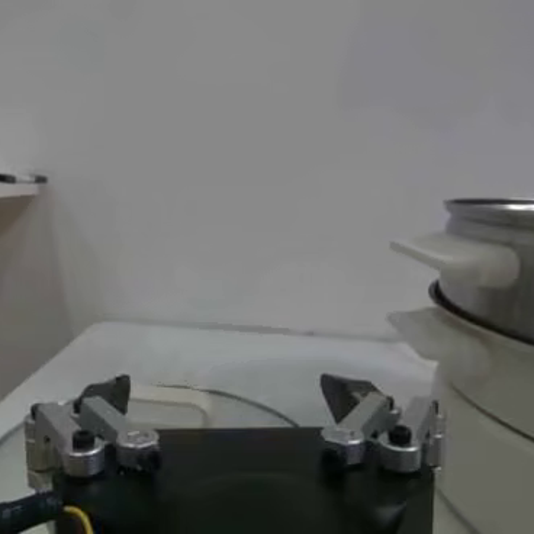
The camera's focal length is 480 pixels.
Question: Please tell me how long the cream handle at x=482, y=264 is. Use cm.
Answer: around 8.3 centimetres

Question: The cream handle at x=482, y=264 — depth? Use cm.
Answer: around 27.0 centimetres

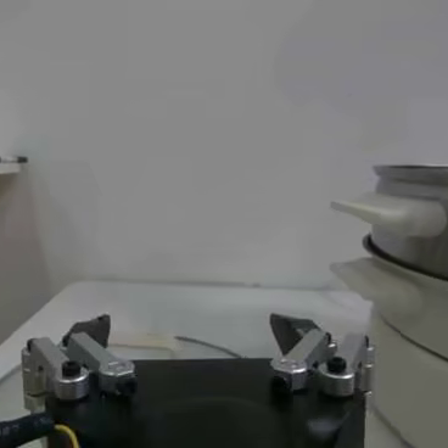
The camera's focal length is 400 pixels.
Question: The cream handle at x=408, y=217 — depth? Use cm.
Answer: around 26.5 centimetres

